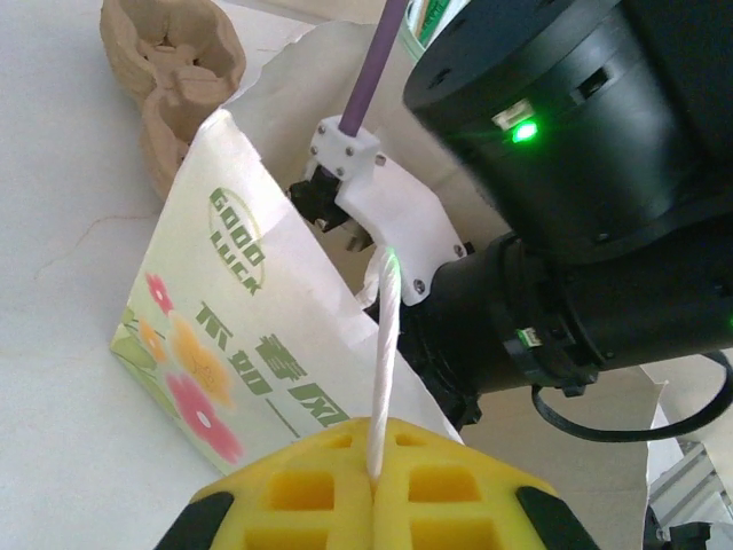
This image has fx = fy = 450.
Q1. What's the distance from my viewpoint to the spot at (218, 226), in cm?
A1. 15.0

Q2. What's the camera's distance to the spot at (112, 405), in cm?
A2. 31.6

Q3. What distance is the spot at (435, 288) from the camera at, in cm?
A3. 18.1

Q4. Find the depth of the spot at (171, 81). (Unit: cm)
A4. 36.3

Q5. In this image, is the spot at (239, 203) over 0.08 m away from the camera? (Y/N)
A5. Y

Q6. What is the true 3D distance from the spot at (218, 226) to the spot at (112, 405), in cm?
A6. 23.8

